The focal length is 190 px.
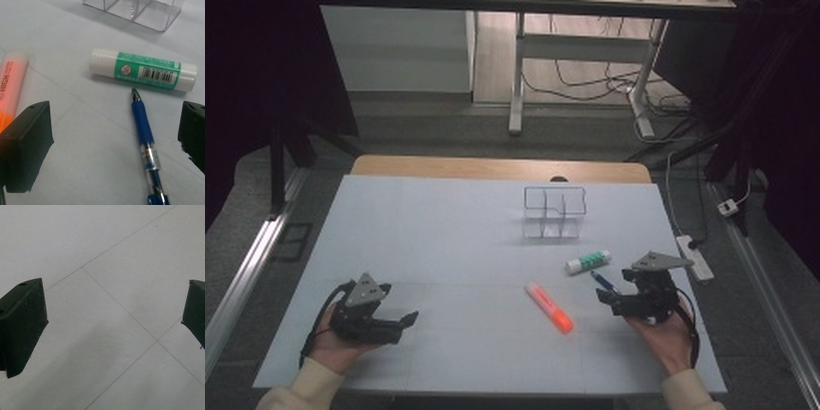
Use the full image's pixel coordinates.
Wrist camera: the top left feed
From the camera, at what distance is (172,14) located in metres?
0.240

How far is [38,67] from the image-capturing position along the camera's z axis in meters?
0.204

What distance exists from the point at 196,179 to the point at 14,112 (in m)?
0.163

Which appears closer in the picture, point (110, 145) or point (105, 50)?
point (110, 145)

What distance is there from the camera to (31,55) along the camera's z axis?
8.40 inches

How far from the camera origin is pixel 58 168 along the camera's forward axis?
147mm

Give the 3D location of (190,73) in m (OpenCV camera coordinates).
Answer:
(0.075, -0.025, 0.160)

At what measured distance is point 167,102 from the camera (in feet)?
0.569

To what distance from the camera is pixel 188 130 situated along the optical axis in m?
0.092

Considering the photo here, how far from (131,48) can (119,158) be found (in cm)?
12.5

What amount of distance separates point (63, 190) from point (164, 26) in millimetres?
211

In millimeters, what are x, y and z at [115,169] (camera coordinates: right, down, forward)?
(10, 52, 145)

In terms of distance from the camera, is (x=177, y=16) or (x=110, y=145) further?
(x=177, y=16)

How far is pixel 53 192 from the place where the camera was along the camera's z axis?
0.138 metres

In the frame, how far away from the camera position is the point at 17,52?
19.9 centimetres

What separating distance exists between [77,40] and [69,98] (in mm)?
82

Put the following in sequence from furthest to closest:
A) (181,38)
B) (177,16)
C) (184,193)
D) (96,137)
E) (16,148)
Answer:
(177,16)
(181,38)
(96,137)
(184,193)
(16,148)

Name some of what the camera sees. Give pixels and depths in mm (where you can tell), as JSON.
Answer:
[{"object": "clear plastic compartment organiser", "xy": [134, 10]}, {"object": "orange highlighter", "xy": [2, 103], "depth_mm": 165}, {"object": "blue pen", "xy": [145, 138], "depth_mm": 146}]
